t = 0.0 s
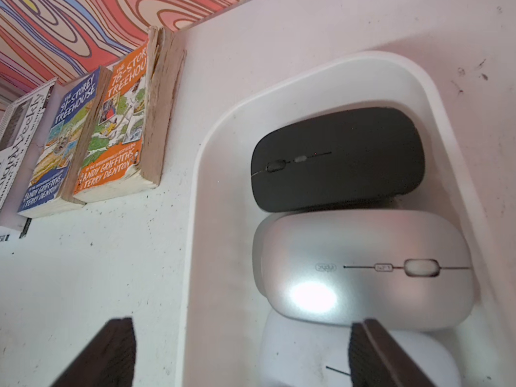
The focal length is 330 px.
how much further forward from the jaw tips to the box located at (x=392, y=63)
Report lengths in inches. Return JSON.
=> {"result_in": 5.3}
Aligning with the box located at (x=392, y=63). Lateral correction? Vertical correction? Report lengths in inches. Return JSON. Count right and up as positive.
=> {"right_in": 3.3, "up_in": 1.8}
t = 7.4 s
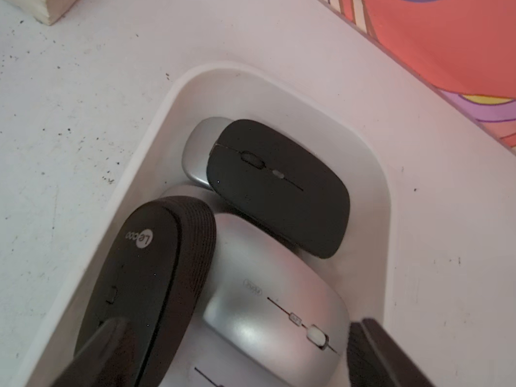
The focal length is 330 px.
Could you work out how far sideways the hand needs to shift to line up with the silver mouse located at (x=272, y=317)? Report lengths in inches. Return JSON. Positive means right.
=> {"right_in": 0.5}
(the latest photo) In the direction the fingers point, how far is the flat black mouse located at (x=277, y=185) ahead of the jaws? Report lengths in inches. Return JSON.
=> {"result_in": 4.6}
